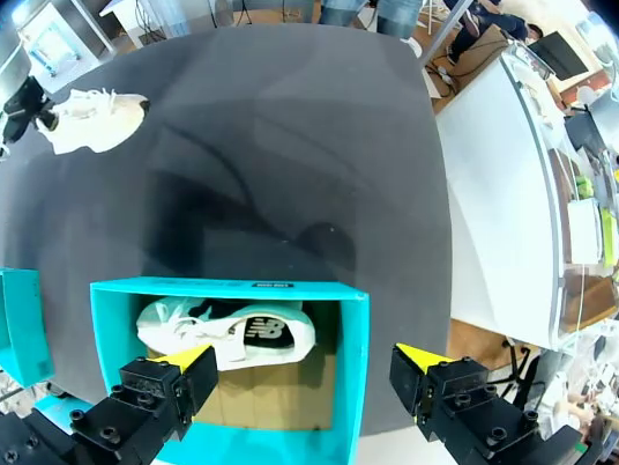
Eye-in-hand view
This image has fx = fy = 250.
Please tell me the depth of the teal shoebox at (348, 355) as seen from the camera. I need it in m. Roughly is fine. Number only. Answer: 0.31
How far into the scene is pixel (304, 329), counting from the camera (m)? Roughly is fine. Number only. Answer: 0.29
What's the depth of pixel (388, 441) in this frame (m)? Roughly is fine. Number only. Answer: 0.37
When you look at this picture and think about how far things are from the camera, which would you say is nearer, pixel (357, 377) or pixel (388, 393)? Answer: pixel (357, 377)
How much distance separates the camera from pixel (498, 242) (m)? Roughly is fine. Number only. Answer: 0.78
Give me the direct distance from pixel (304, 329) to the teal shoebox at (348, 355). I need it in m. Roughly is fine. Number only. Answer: 0.08
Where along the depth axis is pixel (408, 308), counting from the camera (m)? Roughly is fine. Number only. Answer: 0.41
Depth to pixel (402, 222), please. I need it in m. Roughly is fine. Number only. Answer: 0.43
